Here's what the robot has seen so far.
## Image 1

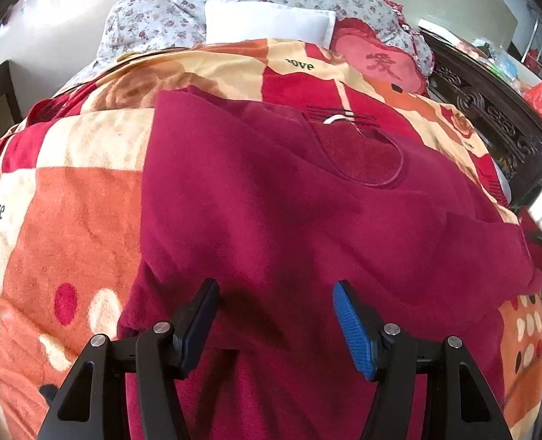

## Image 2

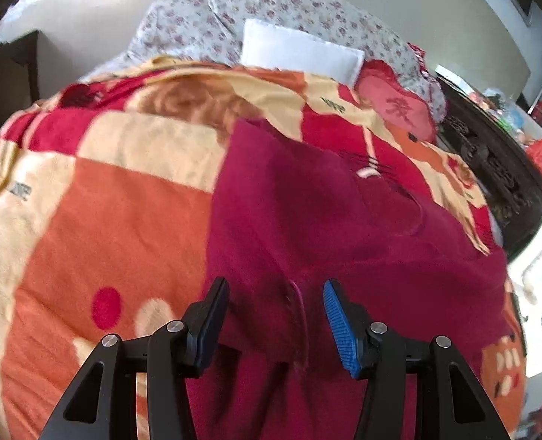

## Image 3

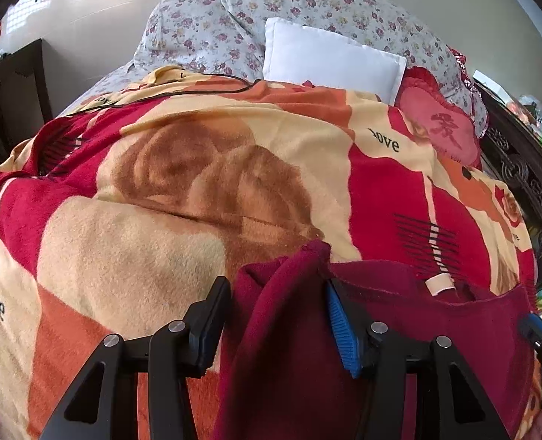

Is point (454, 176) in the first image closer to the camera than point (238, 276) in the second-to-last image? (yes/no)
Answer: no
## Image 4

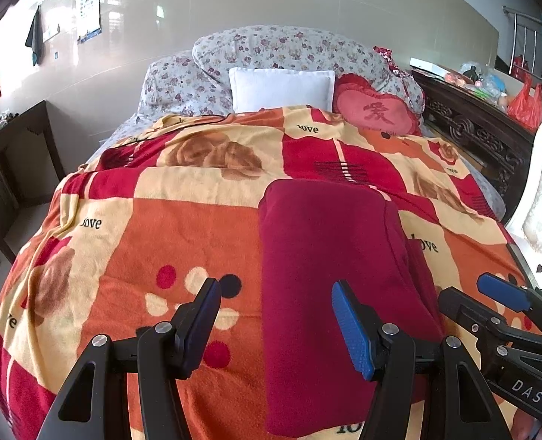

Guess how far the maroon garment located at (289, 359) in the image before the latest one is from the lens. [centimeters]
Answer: 9.4 cm
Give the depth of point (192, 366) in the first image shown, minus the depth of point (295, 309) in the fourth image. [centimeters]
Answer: -10.3 cm
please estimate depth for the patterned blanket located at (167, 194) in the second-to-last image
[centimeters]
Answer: 17.1 cm
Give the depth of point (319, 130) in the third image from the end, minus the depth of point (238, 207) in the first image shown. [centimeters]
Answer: 21.8 cm
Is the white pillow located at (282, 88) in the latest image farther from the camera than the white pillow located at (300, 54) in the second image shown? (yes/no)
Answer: yes
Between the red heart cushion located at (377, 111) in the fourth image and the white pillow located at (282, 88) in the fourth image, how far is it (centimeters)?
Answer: 39.0 cm
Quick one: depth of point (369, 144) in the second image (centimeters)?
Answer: 36.7 cm
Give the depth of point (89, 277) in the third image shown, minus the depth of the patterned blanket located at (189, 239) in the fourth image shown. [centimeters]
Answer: -19.2 cm
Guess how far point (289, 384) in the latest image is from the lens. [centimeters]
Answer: 13.5 cm
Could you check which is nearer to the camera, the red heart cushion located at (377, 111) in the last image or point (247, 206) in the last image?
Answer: point (247, 206) in the last image
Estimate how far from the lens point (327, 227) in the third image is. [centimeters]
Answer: 21.5 cm
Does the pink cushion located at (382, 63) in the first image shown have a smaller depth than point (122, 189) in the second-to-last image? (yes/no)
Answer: no
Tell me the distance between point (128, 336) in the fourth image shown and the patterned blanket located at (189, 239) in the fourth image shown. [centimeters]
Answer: 15.1 cm
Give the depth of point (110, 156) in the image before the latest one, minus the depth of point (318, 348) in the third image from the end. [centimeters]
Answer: 3.7 cm
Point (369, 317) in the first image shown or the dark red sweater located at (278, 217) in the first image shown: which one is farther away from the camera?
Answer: the dark red sweater located at (278, 217) in the first image shown
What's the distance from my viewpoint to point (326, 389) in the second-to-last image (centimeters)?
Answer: 8.8 cm
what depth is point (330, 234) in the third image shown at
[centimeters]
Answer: 21.2 cm
